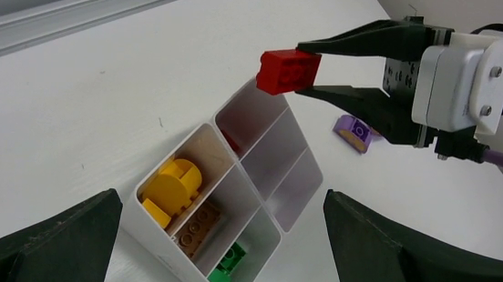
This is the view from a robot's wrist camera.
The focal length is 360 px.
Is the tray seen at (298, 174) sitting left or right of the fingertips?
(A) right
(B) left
A
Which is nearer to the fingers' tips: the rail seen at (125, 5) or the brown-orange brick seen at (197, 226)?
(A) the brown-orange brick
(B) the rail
A
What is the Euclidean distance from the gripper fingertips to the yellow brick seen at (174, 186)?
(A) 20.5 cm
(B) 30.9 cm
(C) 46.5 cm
A
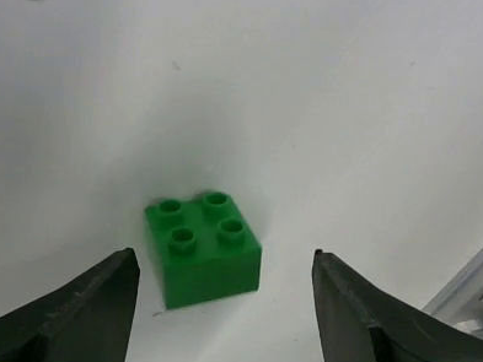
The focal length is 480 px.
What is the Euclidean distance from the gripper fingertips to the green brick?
0.8 cm
